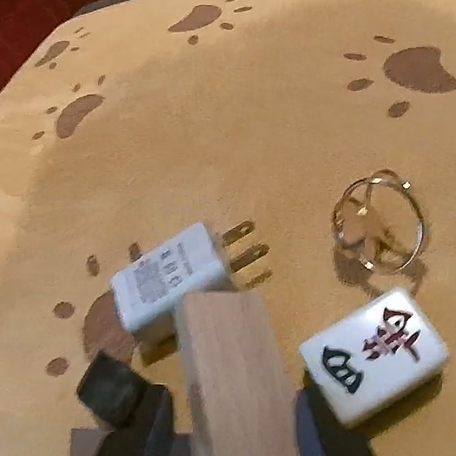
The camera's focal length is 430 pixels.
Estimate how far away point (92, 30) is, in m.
0.33
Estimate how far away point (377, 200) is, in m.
0.16
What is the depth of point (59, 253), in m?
0.21
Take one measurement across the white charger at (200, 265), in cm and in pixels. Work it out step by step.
True span: about 6.3 cm
Opposite edges: (120, 320), (253, 229)
Apparent span = sqrt((253 - 120)^2 + (320 - 229)^2) = 161 px
